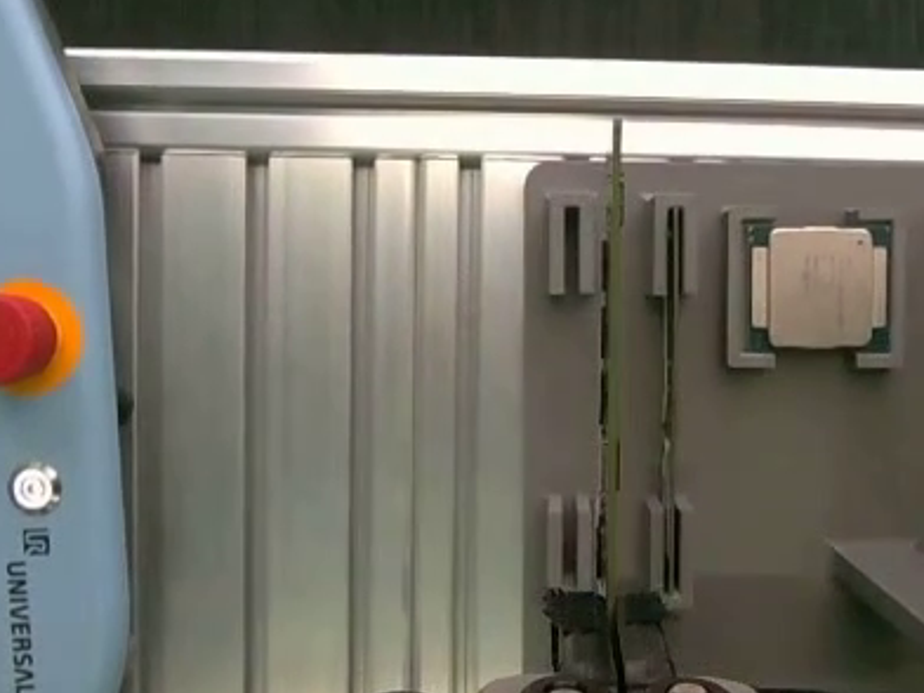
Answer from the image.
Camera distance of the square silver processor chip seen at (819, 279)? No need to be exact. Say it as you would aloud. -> thirty-three centimetres
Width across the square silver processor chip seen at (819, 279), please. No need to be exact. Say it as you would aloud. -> four centimetres
